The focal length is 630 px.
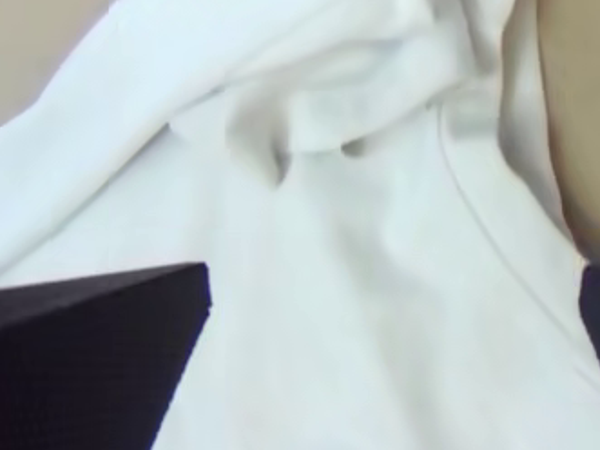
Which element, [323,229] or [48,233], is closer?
[323,229]

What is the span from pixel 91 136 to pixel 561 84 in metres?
0.237

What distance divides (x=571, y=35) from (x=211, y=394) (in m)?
0.243

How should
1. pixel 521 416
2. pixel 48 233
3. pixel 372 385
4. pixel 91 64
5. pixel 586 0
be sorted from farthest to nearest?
pixel 48 233 → pixel 91 64 → pixel 372 385 → pixel 521 416 → pixel 586 0

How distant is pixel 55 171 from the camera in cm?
35.3

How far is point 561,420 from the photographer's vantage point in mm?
216

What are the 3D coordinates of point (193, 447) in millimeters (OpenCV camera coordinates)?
(-63, 126, 333)

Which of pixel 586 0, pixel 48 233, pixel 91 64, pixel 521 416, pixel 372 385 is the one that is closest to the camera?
pixel 586 0

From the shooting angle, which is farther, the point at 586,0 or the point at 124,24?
the point at 124,24

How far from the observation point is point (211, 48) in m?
0.248

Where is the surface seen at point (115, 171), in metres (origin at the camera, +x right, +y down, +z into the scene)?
(-0.100, -0.026, 0.327)

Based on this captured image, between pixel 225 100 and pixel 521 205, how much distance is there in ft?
0.405

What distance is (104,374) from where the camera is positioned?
8.0 centimetres

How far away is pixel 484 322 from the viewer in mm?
225

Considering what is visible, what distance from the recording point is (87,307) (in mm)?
76

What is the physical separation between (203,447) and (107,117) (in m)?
0.182

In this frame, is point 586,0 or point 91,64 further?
point 91,64

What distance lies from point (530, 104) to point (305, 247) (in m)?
0.111

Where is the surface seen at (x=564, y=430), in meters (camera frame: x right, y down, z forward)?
(0.097, 0.083, 0.215)

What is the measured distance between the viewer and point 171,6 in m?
0.266

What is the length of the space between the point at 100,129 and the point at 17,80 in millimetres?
157

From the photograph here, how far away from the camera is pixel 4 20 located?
429 millimetres

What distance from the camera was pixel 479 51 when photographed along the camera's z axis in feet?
0.705
